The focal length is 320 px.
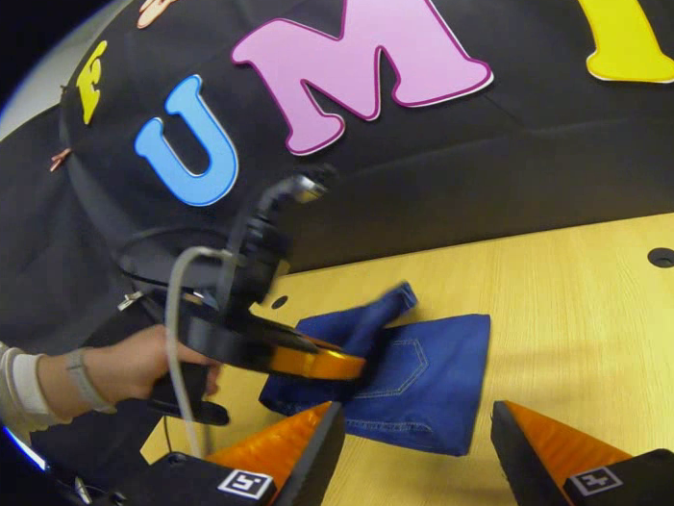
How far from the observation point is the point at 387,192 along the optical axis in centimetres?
55.2

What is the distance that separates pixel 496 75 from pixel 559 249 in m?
0.337

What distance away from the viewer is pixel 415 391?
33.3cm

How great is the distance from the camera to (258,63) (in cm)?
44.3

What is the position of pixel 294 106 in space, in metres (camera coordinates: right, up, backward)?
(-0.087, 0.289, -0.483)

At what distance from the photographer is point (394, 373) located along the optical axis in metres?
0.373

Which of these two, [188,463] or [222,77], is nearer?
[188,463]

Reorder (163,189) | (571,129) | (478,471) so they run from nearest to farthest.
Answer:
(478,471), (571,129), (163,189)

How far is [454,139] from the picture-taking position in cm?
42.9

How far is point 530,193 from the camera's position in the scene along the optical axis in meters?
0.437

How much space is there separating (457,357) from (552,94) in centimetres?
45.2

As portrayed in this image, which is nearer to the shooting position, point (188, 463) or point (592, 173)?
point (188, 463)

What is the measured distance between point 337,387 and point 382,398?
7.2 cm

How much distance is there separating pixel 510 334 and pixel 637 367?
7.05 inches

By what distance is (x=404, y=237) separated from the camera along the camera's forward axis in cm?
61.8

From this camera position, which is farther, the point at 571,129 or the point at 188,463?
the point at 571,129

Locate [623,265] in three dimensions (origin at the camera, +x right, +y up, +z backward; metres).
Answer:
(0.409, -0.011, -0.303)

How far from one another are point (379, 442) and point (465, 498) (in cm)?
13.6

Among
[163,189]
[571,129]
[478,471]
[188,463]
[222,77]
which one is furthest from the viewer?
[163,189]

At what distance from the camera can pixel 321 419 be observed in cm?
12.6

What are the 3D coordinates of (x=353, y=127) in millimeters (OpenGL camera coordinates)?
(18, 238, -477)

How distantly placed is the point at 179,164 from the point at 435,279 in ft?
2.168

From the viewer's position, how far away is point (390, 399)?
1.118ft
